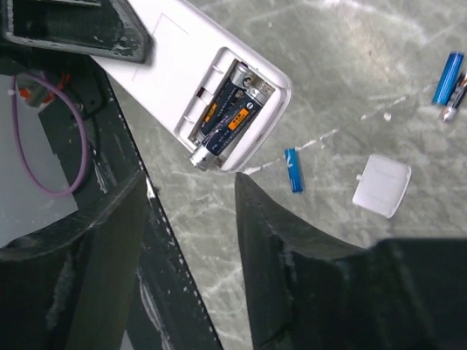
From the camera's view, which way, left or right, would the small blue battery at (x=445, y=87) need to slide to meet the gripper?
Answer: left
If a marble started at the small blue battery at (x=445, y=87) and rolled straight toward the right edge of the photo, would it cross the photo's centre line?
Answer: no
Relative to the battery cover at (x=385, y=177), is steering to the right a move toward or away from it?
Answer: toward
